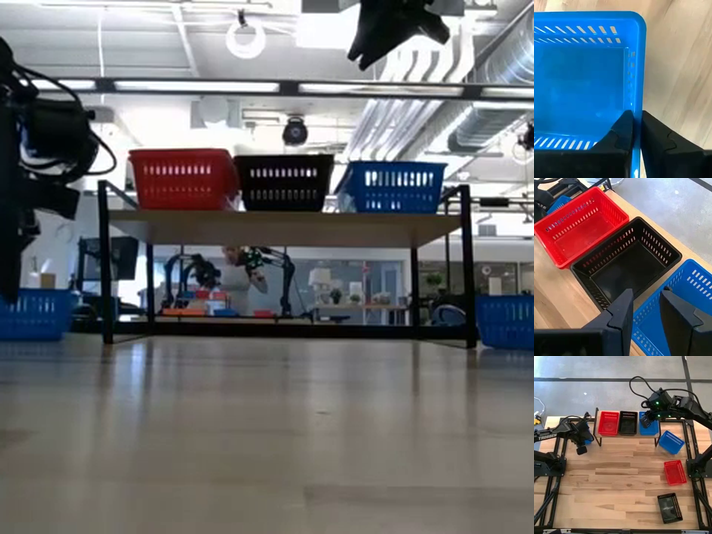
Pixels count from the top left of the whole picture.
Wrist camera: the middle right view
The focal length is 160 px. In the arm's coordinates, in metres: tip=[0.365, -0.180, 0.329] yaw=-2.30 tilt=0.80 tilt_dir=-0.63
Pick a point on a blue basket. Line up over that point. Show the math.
Blue basket: pixel (703, 302)
Where the gripper would land: (647, 323)
Error right in the image: about 0.101 m
Error up in the image: about 0.037 m
Image right, in the arm's axes = (cos(yaw), sin(yaw)) = (cos(-2.30), sin(-2.30)) = (-0.666, -0.746)
Image up, in the arm's axes = (-sin(yaw), cos(yaw)) = (0.746, -0.666)
Move = error right * image right + error up * image up = 0.101 * (-0.666, -0.746) + 0.037 * (0.746, -0.666) = (-0.040, -0.100) m
Goal = tip + move = (0.365, -0.180) + (-0.040, -0.100) = (0.325, -0.280) m
Distance to move = sqrt((-0.040)^2 + (-0.100)^2) = 0.108 m
Lined up before the move (within 0.02 m)? 0.108 >= 0.02, so no
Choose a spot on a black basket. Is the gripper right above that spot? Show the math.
Black basket: pixel (628, 262)
Where the gripper would land: (647, 323)
Error right in the image: about -0.032 m
Error up in the image: about 0.117 m
Image right, in the arm's axes = (cos(yaw), sin(yaw)) = (cos(-2.30), sin(-2.30)) = (-0.666, -0.746)
Image up, in the arm's axes = (-sin(yaw), cos(yaw)) = (0.746, -0.666)
Move = error right * image right + error up * image up = -0.032 * (-0.666, -0.746) + 0.117 * (0.746, -0.666) = (0.109, -0.054) m
Goal = tip + move = (0.365, -0.180) + (0.109, -0.054) = (0.474, -0.234) m
Distance to move = sqrt(0.109^2 + (-0.054)^2) = 0.122 m
Lined up (within 0.02 m)? 0.122 >= 0.02, so no
